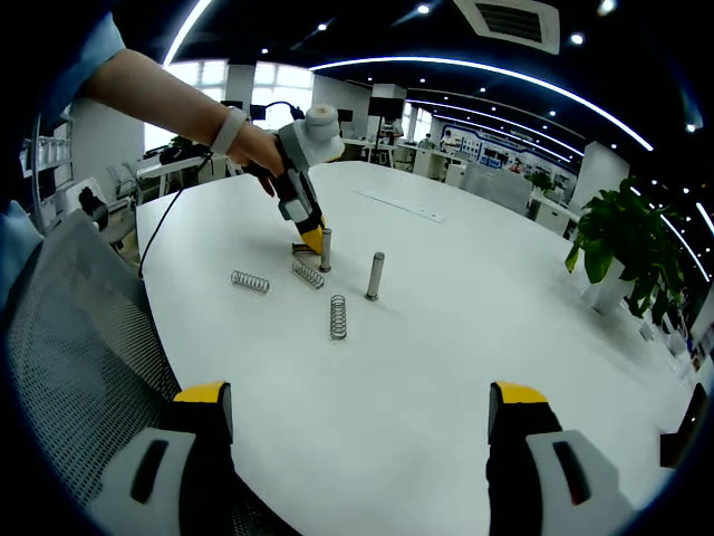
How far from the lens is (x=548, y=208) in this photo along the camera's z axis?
6.124ft

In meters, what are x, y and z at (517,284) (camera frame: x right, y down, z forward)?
(0.282, 0.014, 0.360)

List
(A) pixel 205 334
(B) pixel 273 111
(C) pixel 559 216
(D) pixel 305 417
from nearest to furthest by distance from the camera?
(D) pixel 305 417, (A) pixel 205 334, (C) pixel 559 216, (B) pixel 273 111

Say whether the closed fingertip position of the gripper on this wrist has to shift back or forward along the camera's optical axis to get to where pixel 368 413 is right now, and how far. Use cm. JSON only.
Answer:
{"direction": "forward", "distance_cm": 3.9}

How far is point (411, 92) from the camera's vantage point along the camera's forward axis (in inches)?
198.44

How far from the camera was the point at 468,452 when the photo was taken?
0.136 meters

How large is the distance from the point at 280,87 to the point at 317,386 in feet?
18.622

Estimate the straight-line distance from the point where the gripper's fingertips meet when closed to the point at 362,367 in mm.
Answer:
79

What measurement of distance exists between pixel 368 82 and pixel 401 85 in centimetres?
83.5

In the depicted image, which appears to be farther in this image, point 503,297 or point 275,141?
point 503,297

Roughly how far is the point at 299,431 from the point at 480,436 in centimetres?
14.9

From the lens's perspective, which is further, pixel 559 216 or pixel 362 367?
pixel 559 216

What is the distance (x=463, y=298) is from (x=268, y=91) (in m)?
5.470

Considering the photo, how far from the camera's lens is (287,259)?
33.1 cm

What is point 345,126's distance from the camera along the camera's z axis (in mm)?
5022

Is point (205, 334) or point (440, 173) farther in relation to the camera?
point (440, 173)

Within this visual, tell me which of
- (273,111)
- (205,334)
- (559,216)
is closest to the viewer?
(205,334)

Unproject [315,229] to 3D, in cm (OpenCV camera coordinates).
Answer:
(-6.3, -6.4, 31.0)

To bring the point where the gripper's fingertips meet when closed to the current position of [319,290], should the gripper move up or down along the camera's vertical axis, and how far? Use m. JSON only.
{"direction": "up", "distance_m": 0.044}

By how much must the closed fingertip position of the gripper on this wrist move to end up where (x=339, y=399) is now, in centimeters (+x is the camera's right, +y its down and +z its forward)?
(-2.2, 3.8, 4.8)

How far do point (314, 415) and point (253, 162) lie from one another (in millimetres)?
291

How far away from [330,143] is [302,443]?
11.92 inches

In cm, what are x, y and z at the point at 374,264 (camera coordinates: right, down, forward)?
(1.4, -1.3, 25.7)

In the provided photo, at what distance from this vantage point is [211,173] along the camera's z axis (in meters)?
2.098

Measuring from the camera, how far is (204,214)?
44.0cm

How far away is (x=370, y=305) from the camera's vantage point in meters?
0.273

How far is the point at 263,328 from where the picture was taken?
0.726 ft
